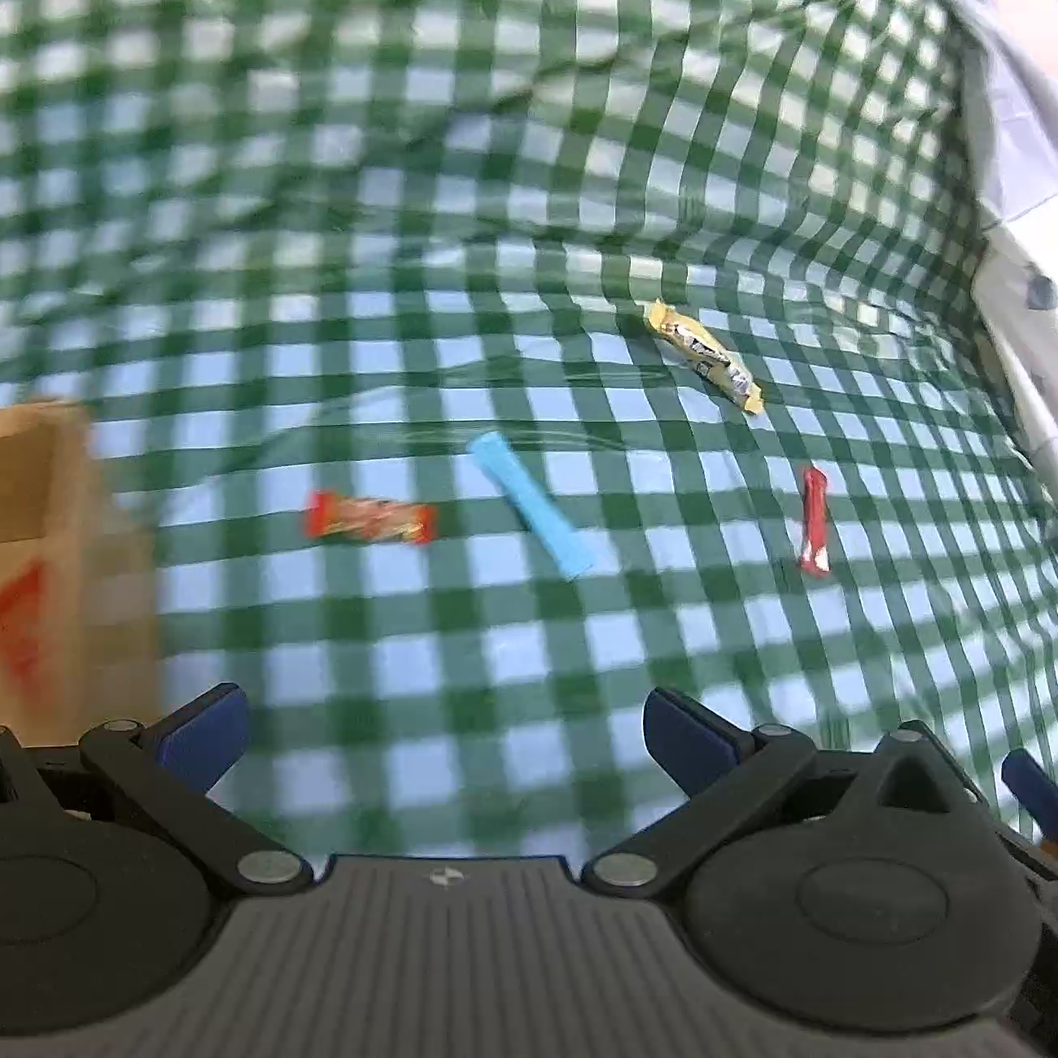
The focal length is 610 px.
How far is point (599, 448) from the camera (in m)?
0.397
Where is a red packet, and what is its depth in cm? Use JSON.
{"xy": [17, 630], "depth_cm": 25.4}
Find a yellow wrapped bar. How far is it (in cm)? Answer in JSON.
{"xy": [706, 353], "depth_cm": 42.3}
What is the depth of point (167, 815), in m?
0.067
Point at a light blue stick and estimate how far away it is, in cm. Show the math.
Location: (532, 503)
Opposite edges: (479, 435), (583, 571)
Size in pixels = sqrt((583 - 479)^2 + (571 - 435)^2) = 171 px
Physical size ≈ 10.9 cm
Depth = focal length * physical size / size in pixels = 610 * 10.9 / 171 = 38.9 cm
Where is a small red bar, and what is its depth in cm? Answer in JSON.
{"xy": [812, 521], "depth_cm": 39.1}
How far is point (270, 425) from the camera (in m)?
0.372
